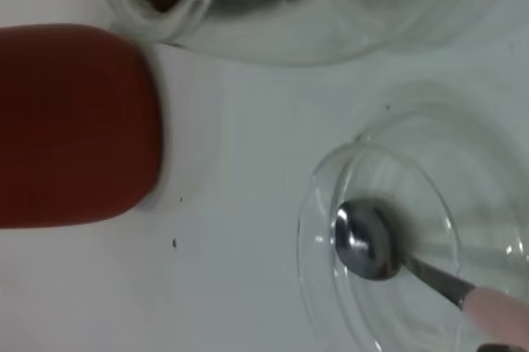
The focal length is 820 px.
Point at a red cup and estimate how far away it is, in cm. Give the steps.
Pixel: (53, 124)
Edge pixels: (51, 26), (51, 225)
Apparent size = 225 - 26 = 199 px
Real size: about 8.9 cm
Depth = focal length * real size / apparent size = 820 * 8.9 / 199 = 36.7 cm
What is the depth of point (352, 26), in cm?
26.4
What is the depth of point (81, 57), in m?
0.362
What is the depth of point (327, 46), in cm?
27.6
